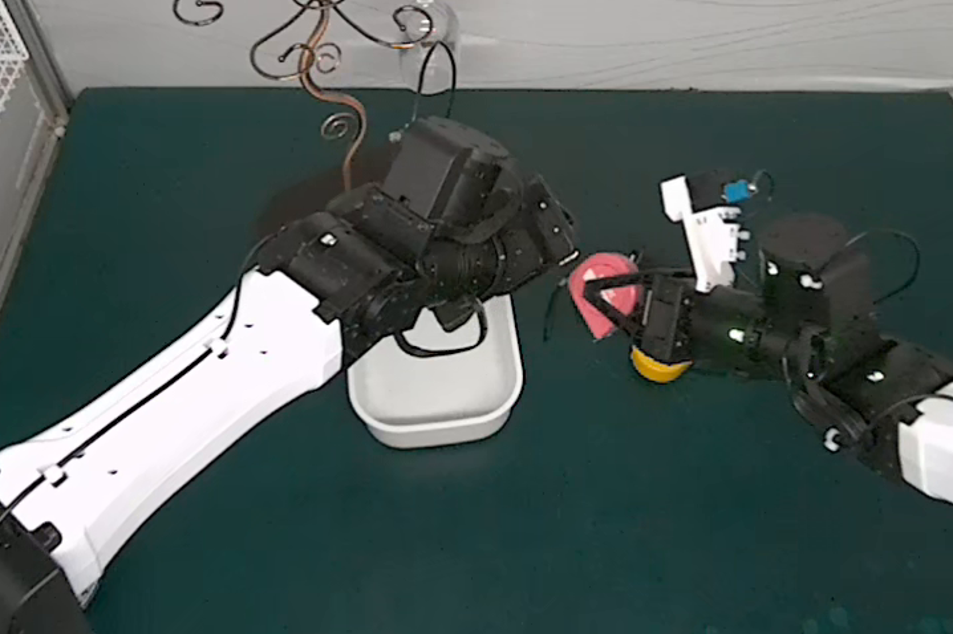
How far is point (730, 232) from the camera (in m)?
0.74
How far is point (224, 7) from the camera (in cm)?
85.4
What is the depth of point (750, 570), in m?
0.87
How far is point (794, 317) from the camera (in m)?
0.65
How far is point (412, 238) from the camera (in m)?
0.59
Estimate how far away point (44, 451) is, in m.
0.45
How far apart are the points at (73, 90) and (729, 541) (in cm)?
94.0
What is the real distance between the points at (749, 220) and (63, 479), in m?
0.51
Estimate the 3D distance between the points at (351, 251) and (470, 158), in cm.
9.2
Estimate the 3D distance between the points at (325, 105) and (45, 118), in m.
0.47
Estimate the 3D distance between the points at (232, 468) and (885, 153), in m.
0.96
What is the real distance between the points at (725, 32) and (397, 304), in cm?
78.0
